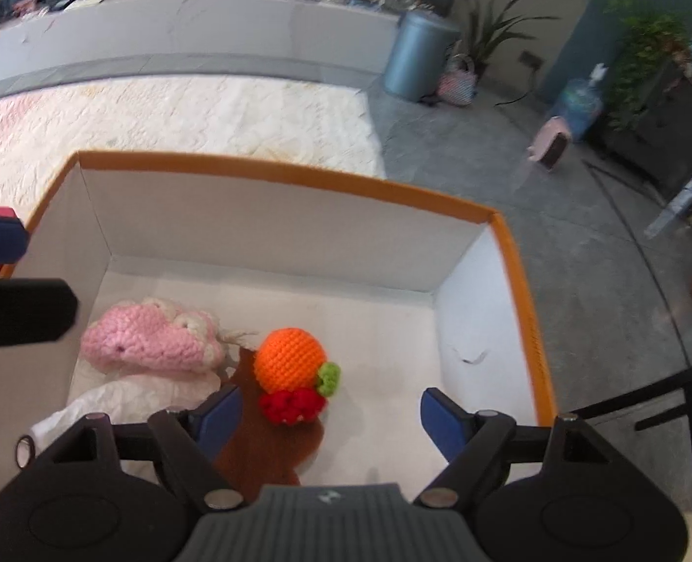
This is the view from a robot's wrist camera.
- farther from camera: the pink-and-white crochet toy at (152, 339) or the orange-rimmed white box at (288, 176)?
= orange-rimmed white box
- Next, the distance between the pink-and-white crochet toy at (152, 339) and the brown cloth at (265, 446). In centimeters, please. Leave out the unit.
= 9.4
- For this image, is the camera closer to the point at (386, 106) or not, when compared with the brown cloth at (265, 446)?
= no
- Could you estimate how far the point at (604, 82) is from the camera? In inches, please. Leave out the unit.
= 63.1
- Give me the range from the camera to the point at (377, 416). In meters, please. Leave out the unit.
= 0.251
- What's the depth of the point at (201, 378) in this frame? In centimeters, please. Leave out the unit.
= 18.5
